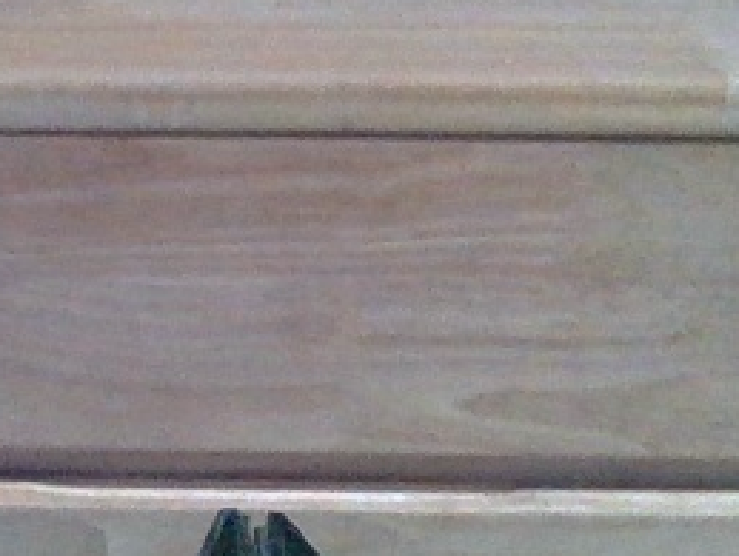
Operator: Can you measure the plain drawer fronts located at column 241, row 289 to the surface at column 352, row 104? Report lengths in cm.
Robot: 7.4 centimetres
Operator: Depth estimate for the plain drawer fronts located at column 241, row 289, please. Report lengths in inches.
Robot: 14.7 inches
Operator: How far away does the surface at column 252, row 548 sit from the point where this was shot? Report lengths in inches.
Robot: 3.6 inches
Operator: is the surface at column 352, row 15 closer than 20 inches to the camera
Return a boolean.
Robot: true
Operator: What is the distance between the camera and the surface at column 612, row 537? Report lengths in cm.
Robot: 46.1 centimetres
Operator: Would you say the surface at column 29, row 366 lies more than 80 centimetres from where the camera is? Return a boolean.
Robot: false
